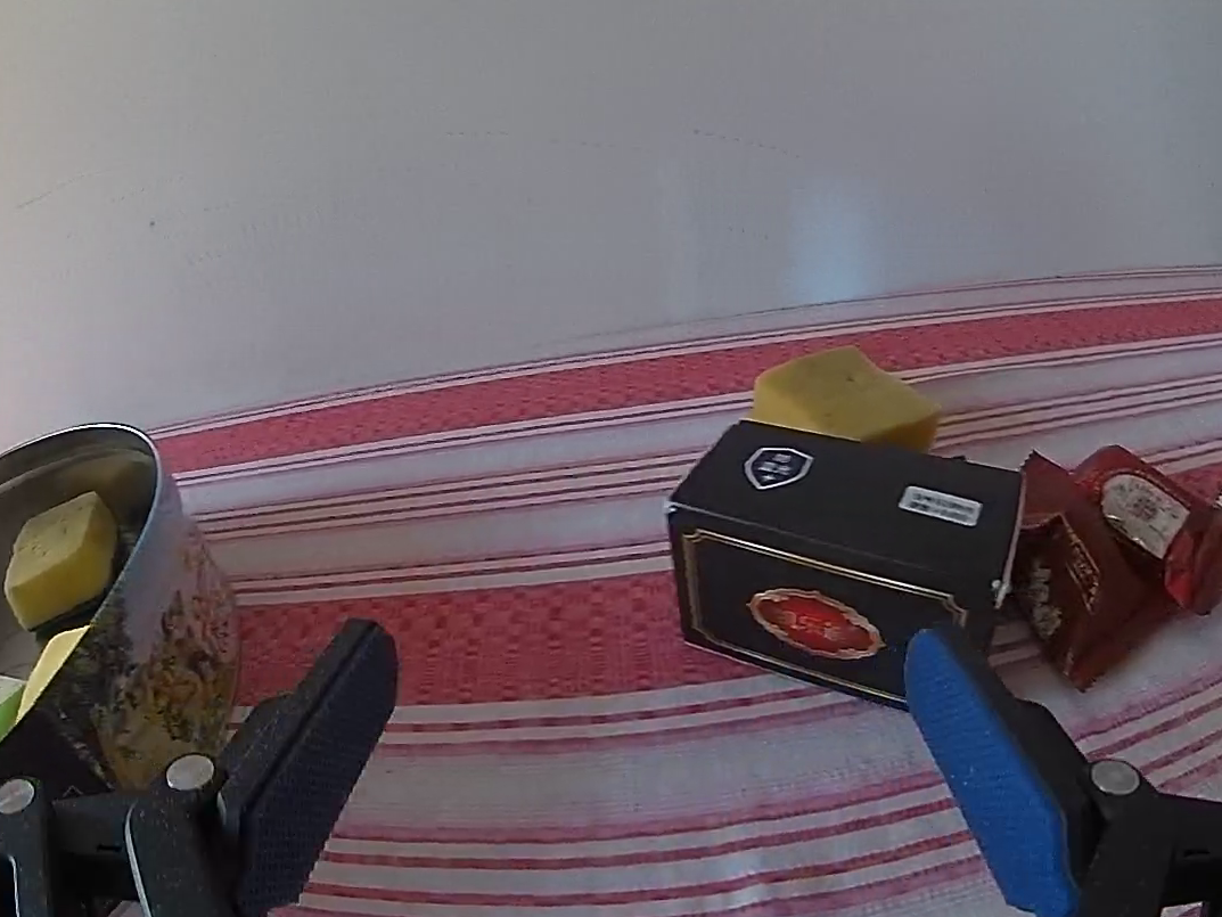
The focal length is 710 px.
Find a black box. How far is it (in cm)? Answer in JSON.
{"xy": [842, 562], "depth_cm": 15.6}
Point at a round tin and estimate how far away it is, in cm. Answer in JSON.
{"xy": [175, 641], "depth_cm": 17.7}
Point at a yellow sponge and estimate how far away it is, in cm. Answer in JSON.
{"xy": [847, 396], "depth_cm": 25.9}
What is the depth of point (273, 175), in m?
0.342
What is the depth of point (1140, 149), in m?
0.370
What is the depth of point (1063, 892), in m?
0.054
